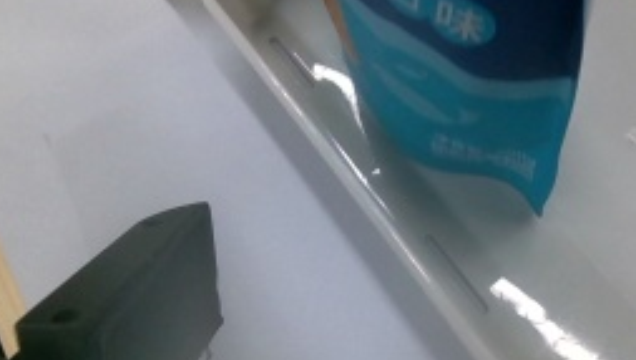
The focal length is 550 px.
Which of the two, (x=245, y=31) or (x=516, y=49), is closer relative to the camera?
(x=516, y=49)

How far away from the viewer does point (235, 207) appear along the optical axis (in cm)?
22.4

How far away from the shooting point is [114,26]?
27.9 centimetres

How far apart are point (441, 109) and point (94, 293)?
0.381ft

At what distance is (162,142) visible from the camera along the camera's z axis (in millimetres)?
245

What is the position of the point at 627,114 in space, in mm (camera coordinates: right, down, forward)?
(120, -26, 199)

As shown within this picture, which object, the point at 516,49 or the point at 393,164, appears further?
the point at 393,164

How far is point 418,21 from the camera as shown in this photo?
0.135 metres

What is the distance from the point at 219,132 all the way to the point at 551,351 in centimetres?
15.7

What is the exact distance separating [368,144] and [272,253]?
0.057m

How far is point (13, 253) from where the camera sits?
24.4 cm

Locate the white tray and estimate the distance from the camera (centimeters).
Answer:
(393, 205), 20.8 centimeters

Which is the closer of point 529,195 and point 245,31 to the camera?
point 529,195

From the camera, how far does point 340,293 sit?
0.655 ft

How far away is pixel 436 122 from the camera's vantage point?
170mm

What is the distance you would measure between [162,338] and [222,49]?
196 millimetres

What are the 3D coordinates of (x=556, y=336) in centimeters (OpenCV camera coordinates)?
(8.1, 5.3, 17.5)

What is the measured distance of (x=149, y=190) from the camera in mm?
238
